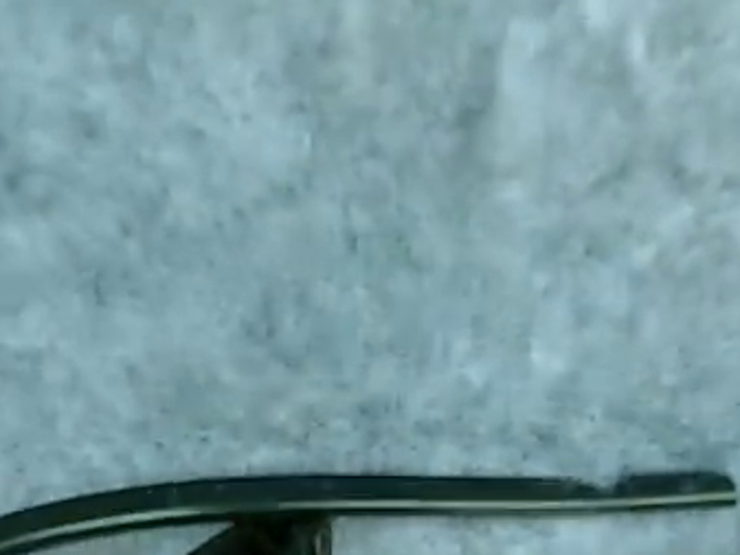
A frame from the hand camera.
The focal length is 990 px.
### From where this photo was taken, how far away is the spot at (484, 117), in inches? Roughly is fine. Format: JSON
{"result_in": 4}

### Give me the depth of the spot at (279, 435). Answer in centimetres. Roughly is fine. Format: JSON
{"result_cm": 12}

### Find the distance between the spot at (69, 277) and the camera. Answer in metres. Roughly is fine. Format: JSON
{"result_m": 0.11}

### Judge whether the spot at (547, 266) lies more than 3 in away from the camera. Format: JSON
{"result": true}

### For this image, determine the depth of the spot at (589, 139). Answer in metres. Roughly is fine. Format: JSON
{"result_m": 0.10}

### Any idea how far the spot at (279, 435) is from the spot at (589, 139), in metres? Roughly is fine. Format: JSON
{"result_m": 0.05}

